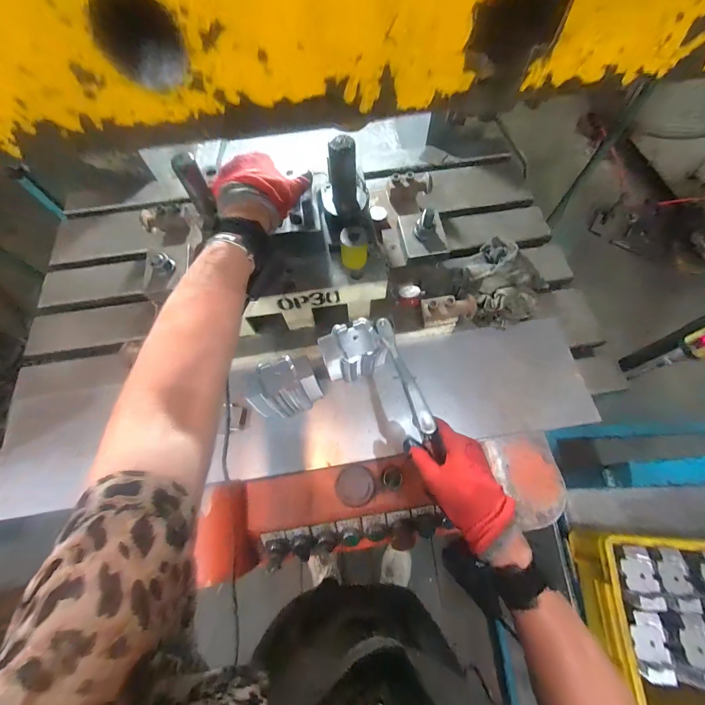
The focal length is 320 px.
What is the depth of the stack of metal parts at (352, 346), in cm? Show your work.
Endpoints: (322, 361), (381, 338)
True span ≈ 10.2 cm
Span in pixels = √((381 - 322)² + (361 - 338)²) = 63 px
Distance from the camera = focal length · true span / span in pixels = 320 · 10.2 / 63 = 51.8 cm
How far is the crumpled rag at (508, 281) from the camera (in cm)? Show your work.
Endpoints: (498, 237), (498, 327)
True span ≈ 17.2 cm
Span in pixels = 327 - 237 = 90 px
Distance from the camera = focal length · true span / span in pixels = 320 · 17.2 / 90 = 61.2 cm
